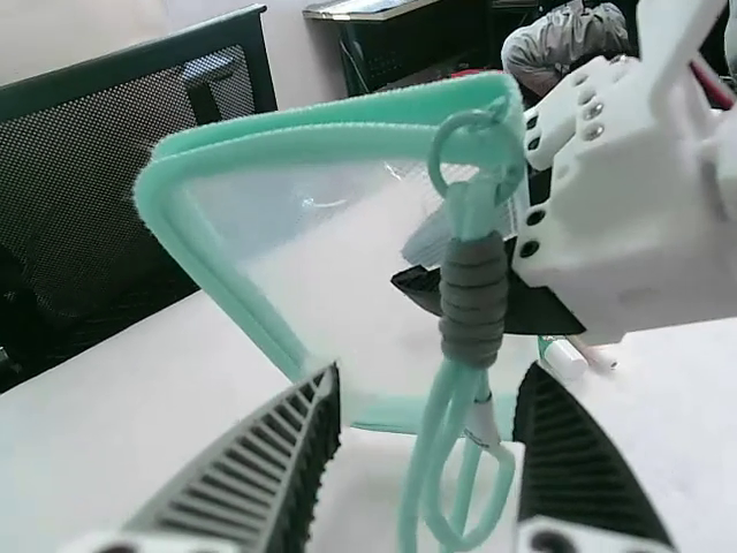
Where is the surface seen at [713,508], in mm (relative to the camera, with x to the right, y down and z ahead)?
(165, 109, 248)

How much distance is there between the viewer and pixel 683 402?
298 millimetres

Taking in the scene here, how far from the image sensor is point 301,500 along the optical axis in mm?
96

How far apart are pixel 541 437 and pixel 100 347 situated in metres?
0.543

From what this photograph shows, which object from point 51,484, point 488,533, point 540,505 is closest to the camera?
point 540,505

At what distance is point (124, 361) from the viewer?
19.99 inches

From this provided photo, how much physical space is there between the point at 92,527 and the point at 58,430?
0.133m

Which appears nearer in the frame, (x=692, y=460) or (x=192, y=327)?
(x=692, y=460)

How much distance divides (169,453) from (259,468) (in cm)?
33.8

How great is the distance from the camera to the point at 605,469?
0.303 ft

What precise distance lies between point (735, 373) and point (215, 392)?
14.35 inches

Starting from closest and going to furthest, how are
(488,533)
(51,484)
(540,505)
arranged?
(540,505), (488,533), (51,484)

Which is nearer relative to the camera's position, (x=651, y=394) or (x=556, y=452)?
(x=556, y=452)

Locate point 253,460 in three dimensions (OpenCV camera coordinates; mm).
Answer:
(-21, 33, 96)

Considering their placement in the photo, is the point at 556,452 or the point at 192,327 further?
the point at 192,327

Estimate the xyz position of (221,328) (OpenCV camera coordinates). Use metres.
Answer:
(-0.141, 0.047, 0.498)

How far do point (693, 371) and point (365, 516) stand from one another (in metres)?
0.213

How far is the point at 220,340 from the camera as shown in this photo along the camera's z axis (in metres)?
0.486

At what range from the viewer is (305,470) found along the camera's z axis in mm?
100

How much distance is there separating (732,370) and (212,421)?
1.161 feet

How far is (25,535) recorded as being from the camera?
374 millimetres

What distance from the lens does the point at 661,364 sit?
0.322 meters

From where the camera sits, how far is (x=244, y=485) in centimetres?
9.1
